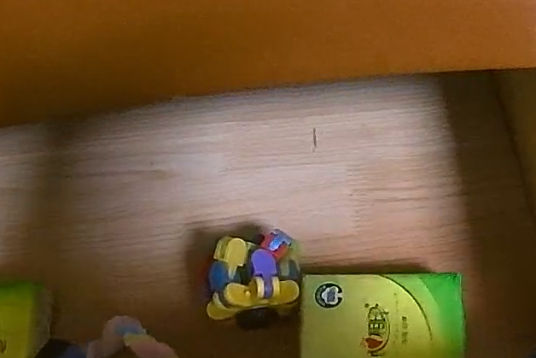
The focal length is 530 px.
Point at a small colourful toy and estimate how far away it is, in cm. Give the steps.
Position in the image: (251, 280)
Edge pixels: (207, 278), (300, 278)
Apparent size = 300 − 207 = 93 px
Real size ≈ 3.6 cm
Distance from the camera = focal length × real size ÷ apparent size = 530 × 3.6 ÷ 93 = 20.5 cm
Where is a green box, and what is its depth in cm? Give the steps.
Position in the image: (375, 334)
Edge pixels: (300, 334), (465, 334)
Apparent size = 465 − 300 = 165 px
Real size ≈ 6.2 cm
Distance from the camera = focal length × real size ÷ apparent size = 530 × 6.2 ÷ 165 = 19.9 cm
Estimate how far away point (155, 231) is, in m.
0.254
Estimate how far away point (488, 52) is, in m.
0.143
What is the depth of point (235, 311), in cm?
20.4
